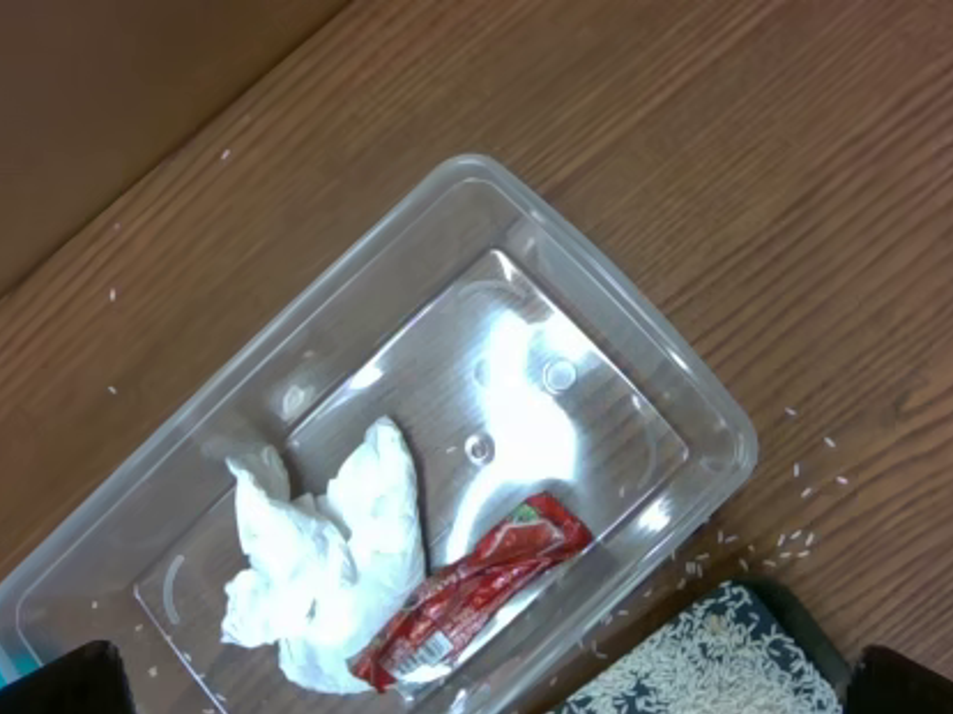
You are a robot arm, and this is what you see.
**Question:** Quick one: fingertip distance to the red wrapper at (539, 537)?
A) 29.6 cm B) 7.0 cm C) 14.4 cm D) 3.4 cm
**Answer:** A) 29.6 cm

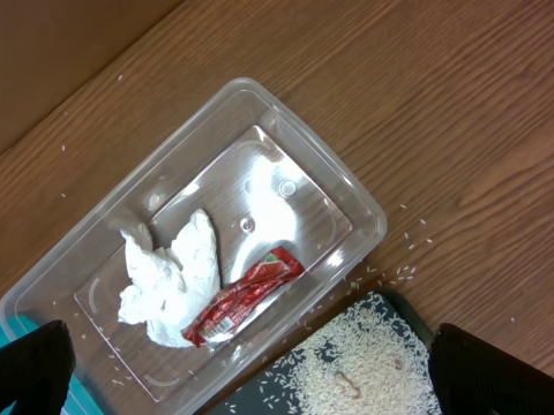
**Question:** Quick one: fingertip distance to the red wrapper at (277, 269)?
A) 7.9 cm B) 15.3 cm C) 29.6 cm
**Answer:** C) 29.6 cm

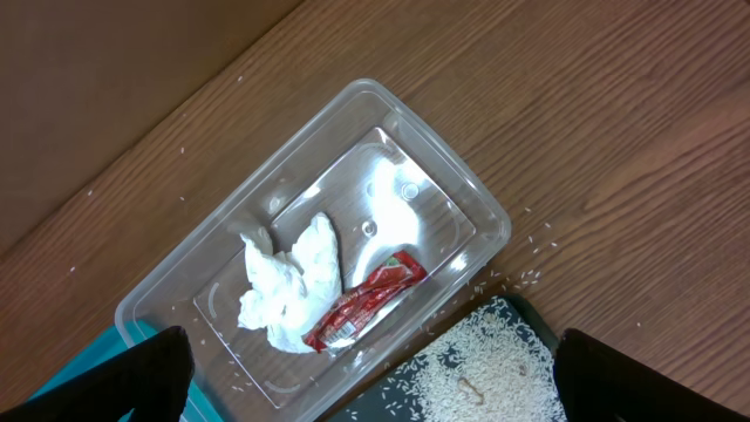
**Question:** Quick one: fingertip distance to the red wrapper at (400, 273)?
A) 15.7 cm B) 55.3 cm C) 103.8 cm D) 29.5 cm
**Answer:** D) 29.5 cm

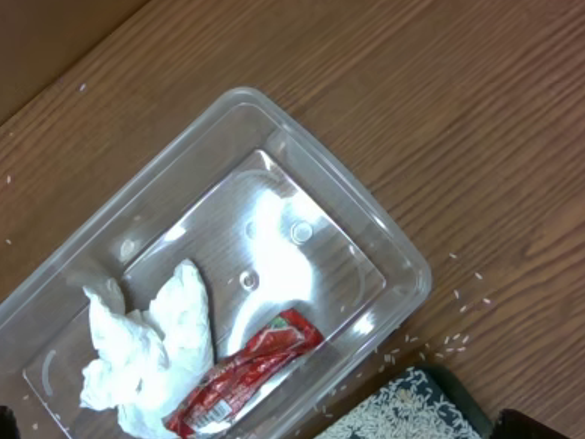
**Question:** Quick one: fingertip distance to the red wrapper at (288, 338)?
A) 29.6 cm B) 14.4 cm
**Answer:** A) 29.6 cm

